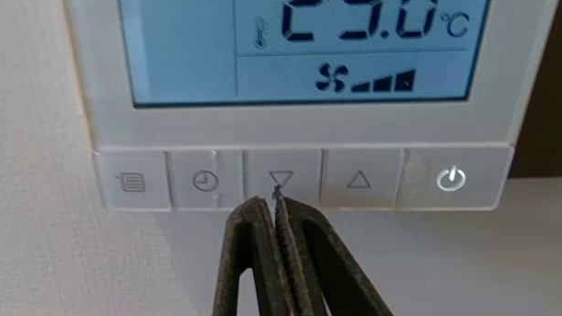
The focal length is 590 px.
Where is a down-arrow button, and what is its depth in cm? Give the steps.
Pixel: (287, 167)
Edges: (245, 177), (320, 177)
Apparent size = 320 - 245 = 75 px
Physical size ≈ 1.6 cm
Depth = focal length · physical size / apparent size = 590 · 1.6 / 75 = 12.6 cm
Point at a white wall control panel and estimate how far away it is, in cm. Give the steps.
Pixel: (304, 132)
Edges: (76, 62), (539, 62)
Apparent size = 539 - 76 = 463 px
Physical size ≈ 8.5 cm
Depth = focal length · physical size / apparent size = 590 · 8.5 / 463 = 10.8 cm
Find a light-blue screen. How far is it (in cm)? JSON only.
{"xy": [301, 4], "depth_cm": 10.5}
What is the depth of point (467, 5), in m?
0.10
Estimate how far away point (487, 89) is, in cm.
11.0
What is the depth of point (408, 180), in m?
0.12
